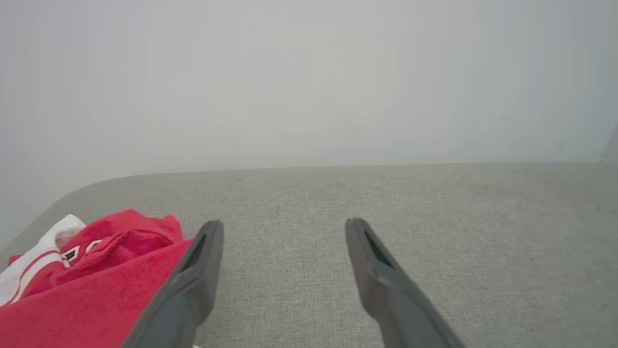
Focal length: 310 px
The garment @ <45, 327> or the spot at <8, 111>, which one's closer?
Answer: The garment @ <45, 327> is in front.
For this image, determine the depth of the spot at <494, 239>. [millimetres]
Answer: 298 millimetres or so.
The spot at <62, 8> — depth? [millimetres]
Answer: Somewhere near 470 millimetres.
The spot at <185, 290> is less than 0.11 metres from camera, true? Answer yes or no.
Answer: Yes.
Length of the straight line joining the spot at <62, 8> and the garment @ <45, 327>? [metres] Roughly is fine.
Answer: It's about 0.54 metres.
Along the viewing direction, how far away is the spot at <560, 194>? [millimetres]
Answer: Looks like 380 millimetres.
